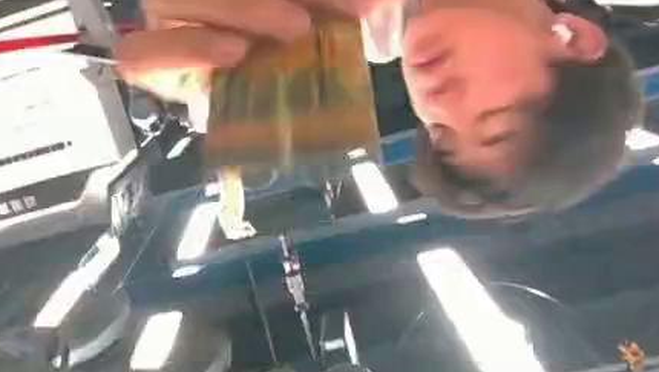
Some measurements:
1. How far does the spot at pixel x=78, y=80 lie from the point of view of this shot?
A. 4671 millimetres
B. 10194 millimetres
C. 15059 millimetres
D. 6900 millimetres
D
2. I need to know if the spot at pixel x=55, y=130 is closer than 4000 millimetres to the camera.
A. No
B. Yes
A
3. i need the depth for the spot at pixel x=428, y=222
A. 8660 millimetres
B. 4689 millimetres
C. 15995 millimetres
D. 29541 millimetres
B
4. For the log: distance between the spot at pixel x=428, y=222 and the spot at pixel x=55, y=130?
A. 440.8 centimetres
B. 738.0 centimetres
A
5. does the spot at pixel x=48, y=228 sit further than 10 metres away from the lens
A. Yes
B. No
B
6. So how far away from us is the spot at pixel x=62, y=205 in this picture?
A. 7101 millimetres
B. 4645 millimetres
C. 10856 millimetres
A
